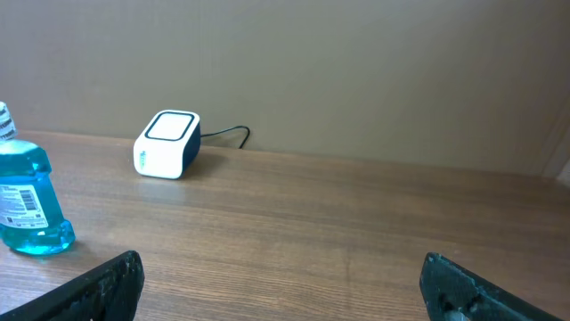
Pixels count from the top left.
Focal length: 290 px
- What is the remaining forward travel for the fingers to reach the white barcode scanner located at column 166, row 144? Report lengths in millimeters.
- 387 mm.
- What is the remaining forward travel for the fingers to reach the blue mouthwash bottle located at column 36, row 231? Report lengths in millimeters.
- 184 mm.
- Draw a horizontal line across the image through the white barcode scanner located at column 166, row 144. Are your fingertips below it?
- Yes.
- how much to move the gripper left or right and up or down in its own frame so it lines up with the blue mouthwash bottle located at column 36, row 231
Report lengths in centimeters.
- 27.6 cm left and 13.5 cm down.
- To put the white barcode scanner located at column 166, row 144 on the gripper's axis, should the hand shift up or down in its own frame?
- Down.
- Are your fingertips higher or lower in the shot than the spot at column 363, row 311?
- Higher.
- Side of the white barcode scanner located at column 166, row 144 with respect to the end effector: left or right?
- Left.
